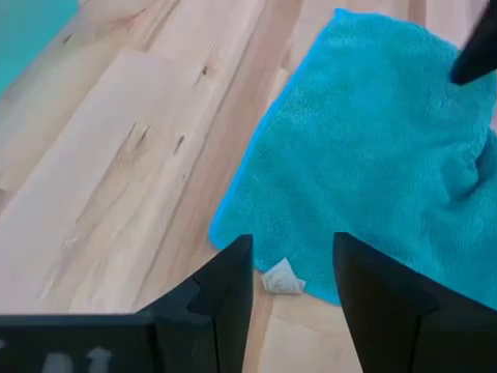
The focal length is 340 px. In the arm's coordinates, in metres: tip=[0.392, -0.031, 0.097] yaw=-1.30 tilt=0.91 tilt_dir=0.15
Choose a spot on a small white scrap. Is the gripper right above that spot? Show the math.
Small white scrap: at (283, 277)
Going straight down, the gripper lands at: (253, 311)
Offset right in the picture: about 0.018 m
Offset up in the picture: about 0.021 m
Picture right, in the arm's axes = (cos(yaw), sin(yaw)) = (cos(-1.30), sin(-1.30)) = (0.267, -0.964)
Picture up, in the arm's axes = (-sin(yaw), cos(yaw)) = (0.964, 0.267)
Move = offset right * picture right + offset up * picture up = 0.018 * (0.267, -0.964) + 0.021 * (0.964, 0.267) = (0.025, -0.012) m
Goal = tip + move = (0.392, -0.031) + (0.025, -0.012) = (0.417, -0.043) m
Distance to move = sqrt(0.025^2 + (-0.012)^2) = 0.028 m
Lined up (within 0.02 m)? 0.028 >= 0.02, so no
